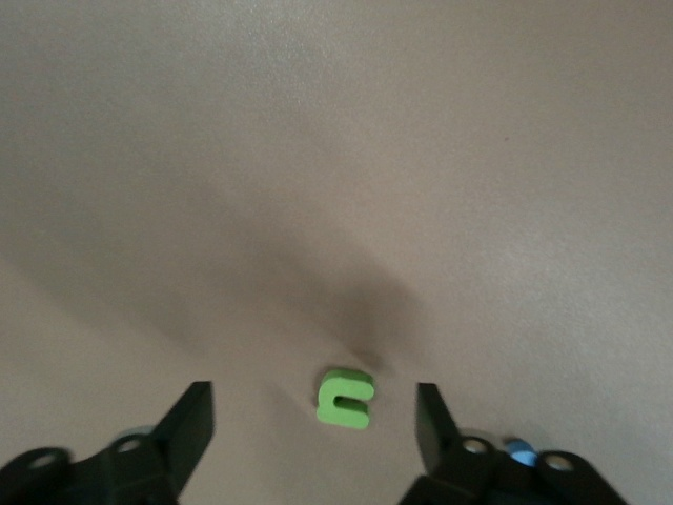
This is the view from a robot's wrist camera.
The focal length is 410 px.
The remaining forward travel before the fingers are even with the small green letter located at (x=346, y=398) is 2.4 centimetres.
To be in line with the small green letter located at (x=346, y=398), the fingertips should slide 1.3 centimetres to the right.
